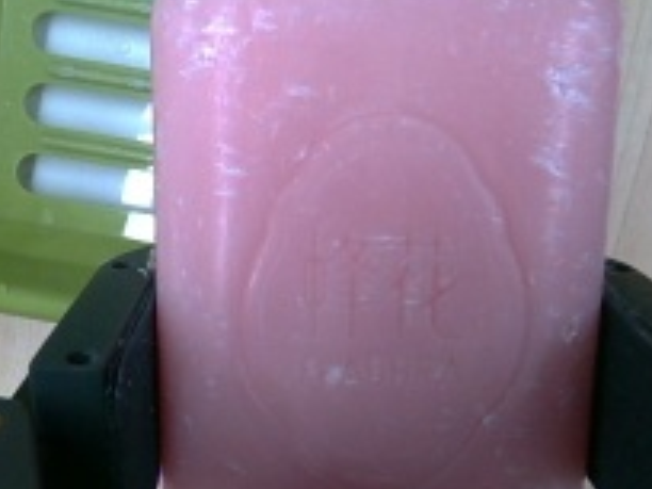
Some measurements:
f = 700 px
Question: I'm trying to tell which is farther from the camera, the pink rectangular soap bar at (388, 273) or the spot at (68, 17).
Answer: The spot at (68, 17)

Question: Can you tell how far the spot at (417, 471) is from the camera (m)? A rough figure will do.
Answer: ~0.07 m

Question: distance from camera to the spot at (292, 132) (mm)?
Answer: ~68 mm

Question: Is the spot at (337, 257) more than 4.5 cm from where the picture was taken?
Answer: Yes

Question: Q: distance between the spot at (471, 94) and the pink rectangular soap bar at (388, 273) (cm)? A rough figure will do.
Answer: ~2 cm

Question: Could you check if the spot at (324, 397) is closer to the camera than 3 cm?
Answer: No

